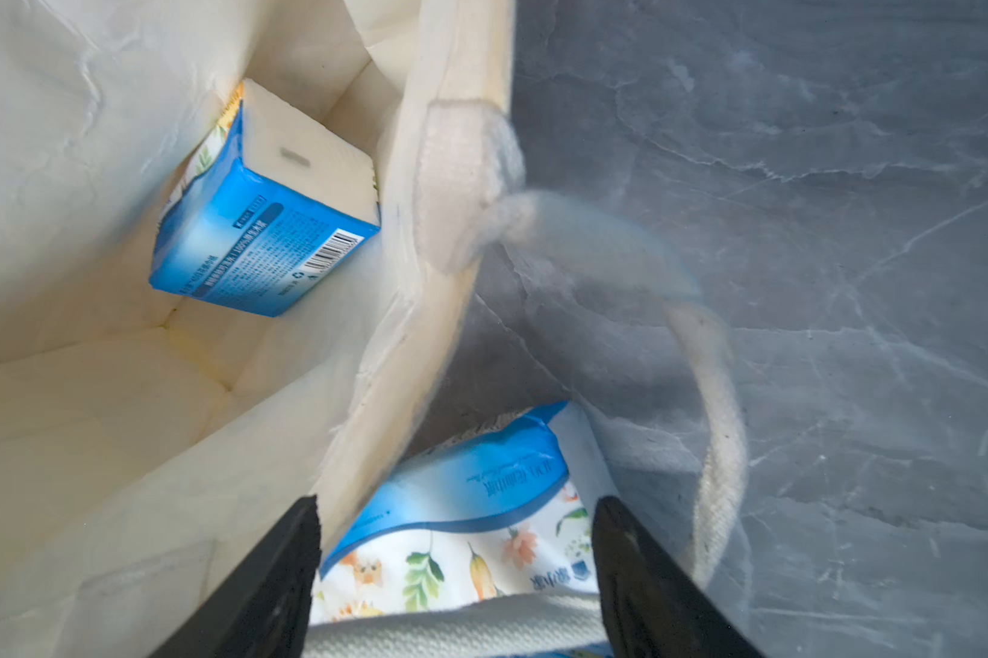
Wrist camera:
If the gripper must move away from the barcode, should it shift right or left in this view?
right
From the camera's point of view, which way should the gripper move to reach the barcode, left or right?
left
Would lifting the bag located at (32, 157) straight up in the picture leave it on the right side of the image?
no
